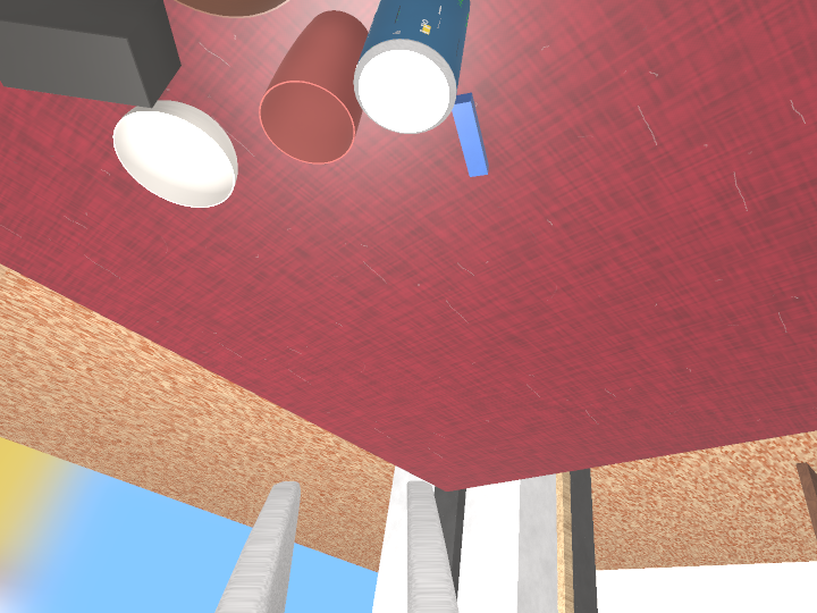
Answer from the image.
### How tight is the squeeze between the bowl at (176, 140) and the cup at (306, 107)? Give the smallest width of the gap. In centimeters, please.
Around 10 cm

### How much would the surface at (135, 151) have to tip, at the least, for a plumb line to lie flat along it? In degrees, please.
Around 22 deg

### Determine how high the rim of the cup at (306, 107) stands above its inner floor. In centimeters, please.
Around 10 cm

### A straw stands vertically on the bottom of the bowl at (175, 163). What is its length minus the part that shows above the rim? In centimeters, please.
Around 5 cm

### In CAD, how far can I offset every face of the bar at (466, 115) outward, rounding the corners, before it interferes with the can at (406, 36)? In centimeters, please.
Around 5 cm

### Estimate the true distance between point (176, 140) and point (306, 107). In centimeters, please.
Around 19 cm

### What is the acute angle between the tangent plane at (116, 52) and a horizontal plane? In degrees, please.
Around 0 deg

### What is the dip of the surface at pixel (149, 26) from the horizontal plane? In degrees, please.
Around 90 deg

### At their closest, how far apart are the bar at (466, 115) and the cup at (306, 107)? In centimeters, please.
Around 7 cm

